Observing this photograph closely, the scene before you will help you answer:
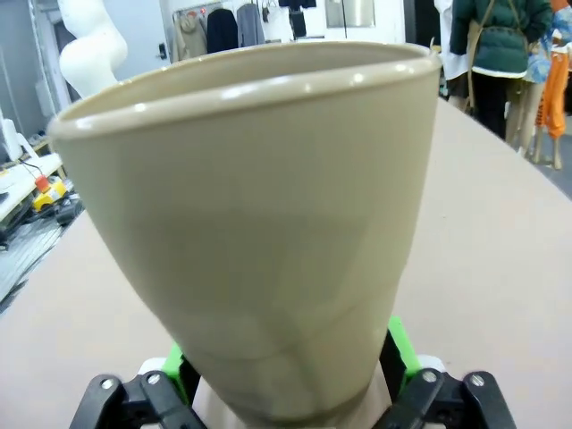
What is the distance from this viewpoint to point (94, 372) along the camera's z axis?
174 millimetres

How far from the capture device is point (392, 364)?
10.8 centimetres

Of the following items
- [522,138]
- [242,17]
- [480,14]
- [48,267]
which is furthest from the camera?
[242,17]

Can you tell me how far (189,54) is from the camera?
3142 mm

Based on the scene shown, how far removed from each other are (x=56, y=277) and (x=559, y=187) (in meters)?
2.682

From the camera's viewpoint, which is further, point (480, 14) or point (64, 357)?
point (480, 14)

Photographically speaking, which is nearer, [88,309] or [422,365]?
[422,365]

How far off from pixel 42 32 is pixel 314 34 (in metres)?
3.159

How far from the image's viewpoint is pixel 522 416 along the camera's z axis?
0.387 ft

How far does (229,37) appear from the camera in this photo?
310.1 cm

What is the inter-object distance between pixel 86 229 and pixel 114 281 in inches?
4.98

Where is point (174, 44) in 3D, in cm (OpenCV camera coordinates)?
(-125.8, -203.1, 305.5)

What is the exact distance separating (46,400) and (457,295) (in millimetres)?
291

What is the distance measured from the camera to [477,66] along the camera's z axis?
4.350 feet

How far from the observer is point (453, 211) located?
274mm

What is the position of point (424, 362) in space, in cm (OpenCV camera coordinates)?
(4.6, 4.6, 9.7)

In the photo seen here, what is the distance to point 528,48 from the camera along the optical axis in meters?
1.216

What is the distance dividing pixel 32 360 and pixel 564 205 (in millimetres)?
516

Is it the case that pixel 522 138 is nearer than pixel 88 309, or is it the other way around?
pixel 88 309

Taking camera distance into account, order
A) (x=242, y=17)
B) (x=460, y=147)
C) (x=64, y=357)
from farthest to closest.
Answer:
(x=242, y=17) > (x=460, y=147) > (x=64, y=357)

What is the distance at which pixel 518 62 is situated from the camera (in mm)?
1197

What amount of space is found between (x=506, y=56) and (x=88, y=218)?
1.787 meters

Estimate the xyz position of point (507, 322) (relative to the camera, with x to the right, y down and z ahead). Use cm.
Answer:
(14.1, 6.1, 16.9)
